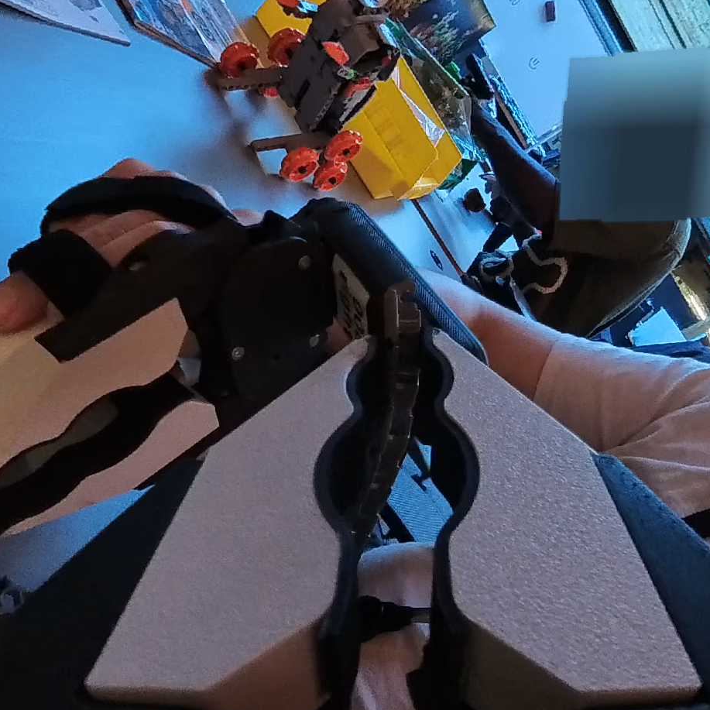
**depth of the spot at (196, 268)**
Relative to the camera, the spot at (196, 268) sits at a depth of 211 mm.

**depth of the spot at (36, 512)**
The picture puts the spot at (36, 512) at a depth of 204 mm.

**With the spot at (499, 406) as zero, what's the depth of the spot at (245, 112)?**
The spot at (245, 112) is more remote from the camera than the spot at (499, 406) by 515 mm.

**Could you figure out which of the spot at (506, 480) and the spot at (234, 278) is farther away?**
Between the spot at (506, 480) and the spot at (234, 278), the more distant from the lens is the spot at (234, 278).

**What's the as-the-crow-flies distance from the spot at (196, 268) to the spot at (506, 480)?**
The estimated distance from the spot at (506, 480) to the spot at (196, 268) is 149 mm.

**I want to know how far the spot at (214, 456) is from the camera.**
Along the camera's viewing axis, the spot at (214, 456) is 98 mm out.

